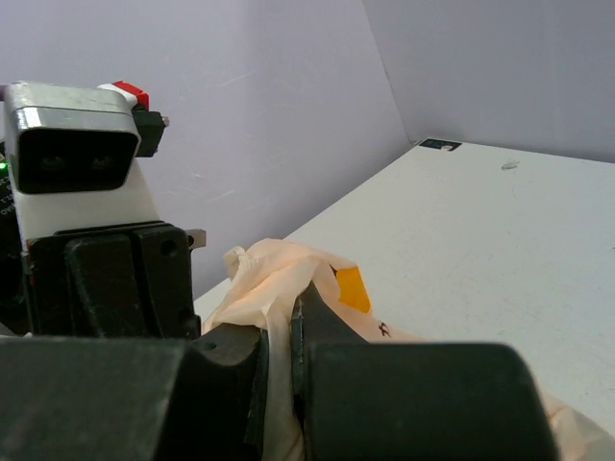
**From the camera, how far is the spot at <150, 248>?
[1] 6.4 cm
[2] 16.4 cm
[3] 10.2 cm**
[2] 16.4 cm

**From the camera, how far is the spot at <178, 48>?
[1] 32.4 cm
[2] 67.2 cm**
[2] 67.2 cm

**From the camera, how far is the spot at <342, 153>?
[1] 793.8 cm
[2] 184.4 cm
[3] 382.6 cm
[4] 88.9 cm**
[4] 88.9 cm

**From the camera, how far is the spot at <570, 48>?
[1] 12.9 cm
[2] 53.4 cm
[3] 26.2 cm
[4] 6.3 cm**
[2] 53.4 cm

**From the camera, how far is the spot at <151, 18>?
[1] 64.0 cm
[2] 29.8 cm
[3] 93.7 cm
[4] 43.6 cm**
[1] 64.0 cm

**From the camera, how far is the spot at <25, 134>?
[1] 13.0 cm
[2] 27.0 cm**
[1] 13.0 cm

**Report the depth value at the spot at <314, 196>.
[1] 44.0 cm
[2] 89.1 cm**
[2] 89.1 cm

